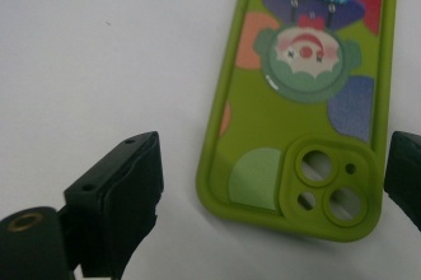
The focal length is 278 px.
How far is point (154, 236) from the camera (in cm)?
12.4
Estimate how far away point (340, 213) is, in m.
0.119
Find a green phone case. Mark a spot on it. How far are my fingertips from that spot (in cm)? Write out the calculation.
Where the fingertips would meet: pixel (270, 143), depth ~ 11.2 cm
Green phone case: pixel (300, 110), depth ~ 12.5 cm
Ahead = object depth - fingertip depth = 12.5 - 11.2 = 1.3 cm
Right of the fingertips ~ 1.5 cm
Down from the fingertips ~ -1.4 cm
Straight-line distance = sqrt(ahead**2 + right**2 + down**2) = sqrt(1.3**2 + 1.5**2 + (-1.4)**2) = 2.4 cm
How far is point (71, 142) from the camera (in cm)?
13.8
